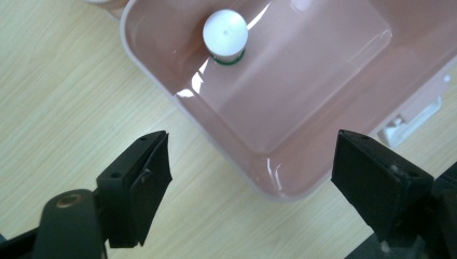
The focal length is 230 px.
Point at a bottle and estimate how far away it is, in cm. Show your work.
Position in the image: (225, 36)
Endpoints: (202, 30), (246, 42)
Size in pixels = sqrt((246 - 202)**2 + (42 - 30)**2) = 46 px
Actual size ~ 4.0 cm
Distance from the camera = focal length * actual size / size in pixels = 230 * 4.0 / 46 = 20.0 cm
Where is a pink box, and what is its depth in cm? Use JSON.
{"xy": [301, 101], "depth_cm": 26.2}
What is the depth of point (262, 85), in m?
0.262
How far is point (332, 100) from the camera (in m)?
0.259
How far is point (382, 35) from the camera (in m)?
0.255
